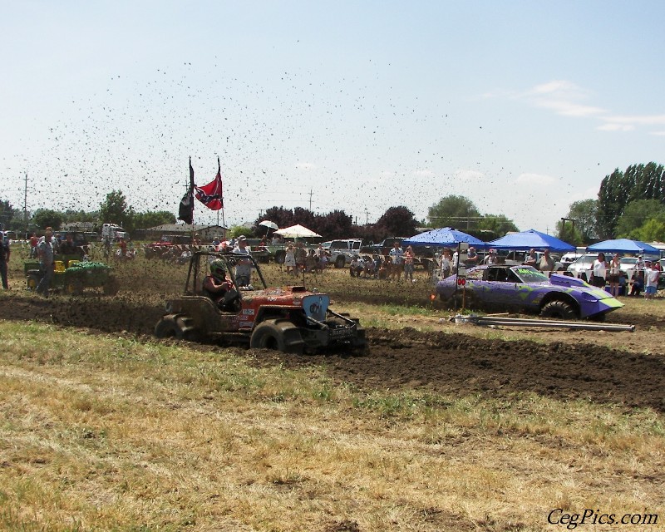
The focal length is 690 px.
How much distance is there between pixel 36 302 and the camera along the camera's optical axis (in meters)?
17.4

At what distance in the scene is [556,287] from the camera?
16594mm

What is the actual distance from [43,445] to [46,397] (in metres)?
1.75

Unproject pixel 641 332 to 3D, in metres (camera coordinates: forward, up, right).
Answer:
(15.16, -1.47, 6.77)

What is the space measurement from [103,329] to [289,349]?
4.58 metres

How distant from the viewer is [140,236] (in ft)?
79.6

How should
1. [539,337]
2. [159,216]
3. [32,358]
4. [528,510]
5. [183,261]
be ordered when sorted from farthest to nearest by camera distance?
[159,216] → [183,261] → [539,337] → [32,358] → [528,510]

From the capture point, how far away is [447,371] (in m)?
9.53

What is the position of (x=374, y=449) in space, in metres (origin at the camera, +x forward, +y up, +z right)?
(6.18, -1.64, 0.38)

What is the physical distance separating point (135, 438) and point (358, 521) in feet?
8.60

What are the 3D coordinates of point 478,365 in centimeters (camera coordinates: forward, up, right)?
(1025, -147, 216)

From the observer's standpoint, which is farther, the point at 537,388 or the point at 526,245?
the point at 526,245

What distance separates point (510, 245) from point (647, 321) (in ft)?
30.9

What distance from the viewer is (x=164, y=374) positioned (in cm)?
907

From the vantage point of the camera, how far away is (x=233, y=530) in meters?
4.47

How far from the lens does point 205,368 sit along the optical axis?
9.48m

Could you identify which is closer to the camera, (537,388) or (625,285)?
(537,388)

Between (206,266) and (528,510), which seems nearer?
(528,510)

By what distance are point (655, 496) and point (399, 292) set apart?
17.9 meters

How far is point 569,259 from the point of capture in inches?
1496

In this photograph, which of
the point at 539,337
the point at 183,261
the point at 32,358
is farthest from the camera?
the point at 183,261

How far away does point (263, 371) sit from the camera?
30.7 ft

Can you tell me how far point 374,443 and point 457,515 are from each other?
173cm
